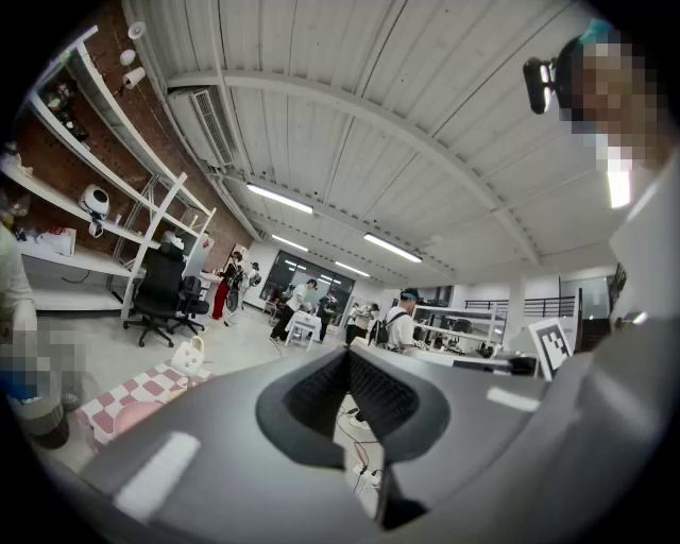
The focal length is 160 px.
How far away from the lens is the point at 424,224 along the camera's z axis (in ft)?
7.875

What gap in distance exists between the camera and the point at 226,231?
3.866 m

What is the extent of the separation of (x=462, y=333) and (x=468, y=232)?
1.703 m

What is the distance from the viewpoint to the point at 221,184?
2418 mm

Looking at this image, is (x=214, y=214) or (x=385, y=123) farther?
(x=214, y=214)

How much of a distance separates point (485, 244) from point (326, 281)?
168.38 inches

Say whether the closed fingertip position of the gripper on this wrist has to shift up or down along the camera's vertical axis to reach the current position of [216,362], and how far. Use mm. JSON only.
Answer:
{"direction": "down", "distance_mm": 1119}

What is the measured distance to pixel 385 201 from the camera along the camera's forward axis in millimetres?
2252

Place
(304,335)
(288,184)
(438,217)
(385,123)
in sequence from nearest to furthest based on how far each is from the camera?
(385,123), (438,217), (288,184), (304,335)

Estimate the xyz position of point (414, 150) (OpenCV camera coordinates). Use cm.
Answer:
(73.8, -122.2, 132.7)

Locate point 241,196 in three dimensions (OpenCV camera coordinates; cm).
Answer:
(-257.7, -189.5, 349.3)

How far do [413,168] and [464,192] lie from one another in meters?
0.686

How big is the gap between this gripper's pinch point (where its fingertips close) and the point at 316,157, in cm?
236.4

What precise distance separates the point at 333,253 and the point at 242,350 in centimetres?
362.6

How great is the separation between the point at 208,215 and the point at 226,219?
174.5cm

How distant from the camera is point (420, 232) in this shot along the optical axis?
2.640 metres

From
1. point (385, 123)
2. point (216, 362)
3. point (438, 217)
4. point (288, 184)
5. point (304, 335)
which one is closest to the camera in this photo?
point (385, 123)

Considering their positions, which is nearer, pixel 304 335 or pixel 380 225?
pixel 380 225

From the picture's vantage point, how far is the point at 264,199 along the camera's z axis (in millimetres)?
3358

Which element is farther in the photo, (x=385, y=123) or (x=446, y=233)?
(x=446, y=233)

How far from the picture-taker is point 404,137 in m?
1.082

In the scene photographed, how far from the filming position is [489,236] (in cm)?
193.7

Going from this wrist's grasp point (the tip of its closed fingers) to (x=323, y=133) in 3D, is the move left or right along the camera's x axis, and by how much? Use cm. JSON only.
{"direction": "left", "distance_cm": 22.1}

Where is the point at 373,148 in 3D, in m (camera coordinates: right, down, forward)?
(0.339, -1.332, 1.486)

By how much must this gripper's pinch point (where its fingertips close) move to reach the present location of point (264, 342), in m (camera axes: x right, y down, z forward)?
(-1.587, 1.417, 2.766)

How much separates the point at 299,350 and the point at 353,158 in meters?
3.620

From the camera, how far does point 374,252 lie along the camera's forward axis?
13.738 ft
